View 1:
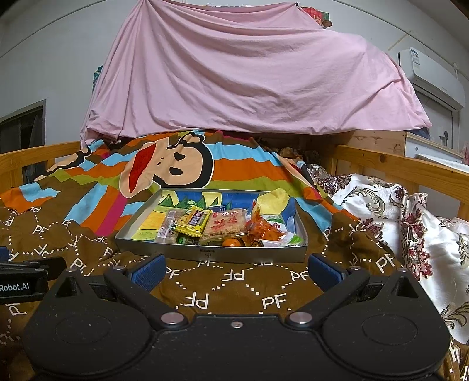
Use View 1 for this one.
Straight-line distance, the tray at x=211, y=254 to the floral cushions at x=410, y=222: 33.7 cm.
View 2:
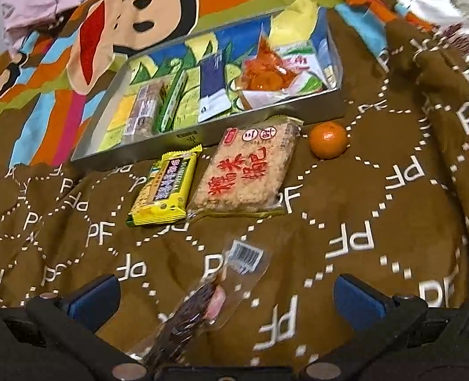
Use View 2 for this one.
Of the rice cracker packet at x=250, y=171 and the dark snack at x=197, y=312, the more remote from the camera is the rice cracker packet.
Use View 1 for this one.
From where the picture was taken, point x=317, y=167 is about 78.8 cm away.
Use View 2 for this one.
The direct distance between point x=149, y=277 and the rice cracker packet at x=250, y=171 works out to 12.0 cm.
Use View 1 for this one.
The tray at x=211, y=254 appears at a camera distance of 35.6 cm.
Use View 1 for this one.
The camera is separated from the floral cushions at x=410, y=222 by 27.0 cm.
